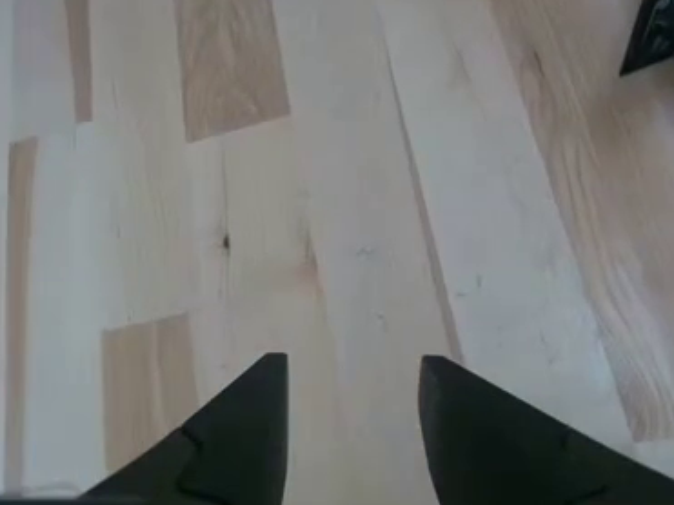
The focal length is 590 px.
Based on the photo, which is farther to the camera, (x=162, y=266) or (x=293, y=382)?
(x=162, y=266)

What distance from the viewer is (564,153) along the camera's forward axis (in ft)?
0.71

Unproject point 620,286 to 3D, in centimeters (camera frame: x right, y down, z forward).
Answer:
(9.2, 1.1, 19.9)

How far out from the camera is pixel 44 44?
286 millimetres

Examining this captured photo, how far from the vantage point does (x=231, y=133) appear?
0.25 meters

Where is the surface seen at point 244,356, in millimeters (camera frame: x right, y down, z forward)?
(-34, 39, 214)

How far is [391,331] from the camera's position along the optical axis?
8.15 inches

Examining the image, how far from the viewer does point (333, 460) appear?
0.20 m

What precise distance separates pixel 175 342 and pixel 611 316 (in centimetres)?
15.3

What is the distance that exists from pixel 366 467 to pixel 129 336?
0.10 m

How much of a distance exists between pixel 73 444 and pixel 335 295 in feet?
0.38

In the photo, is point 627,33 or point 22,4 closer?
point 627,33

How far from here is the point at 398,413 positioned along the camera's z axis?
0.20 metres

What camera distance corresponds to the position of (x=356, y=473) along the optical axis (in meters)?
0.19

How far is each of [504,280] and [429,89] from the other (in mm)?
82

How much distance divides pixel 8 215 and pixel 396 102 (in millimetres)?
177

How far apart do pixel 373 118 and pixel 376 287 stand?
0.229 feet

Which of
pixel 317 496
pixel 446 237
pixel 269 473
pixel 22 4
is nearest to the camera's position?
pixel 269 473

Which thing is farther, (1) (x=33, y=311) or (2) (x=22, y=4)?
(2) (x=22, y=4)

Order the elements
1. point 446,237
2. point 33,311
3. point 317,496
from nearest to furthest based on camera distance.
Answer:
point 317,496 → point 446,237 → point 33,311

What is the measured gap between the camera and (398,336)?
0.676ft

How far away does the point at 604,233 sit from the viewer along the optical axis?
0.21 meters

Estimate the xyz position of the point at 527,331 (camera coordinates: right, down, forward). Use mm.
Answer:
(63, 26, 199)
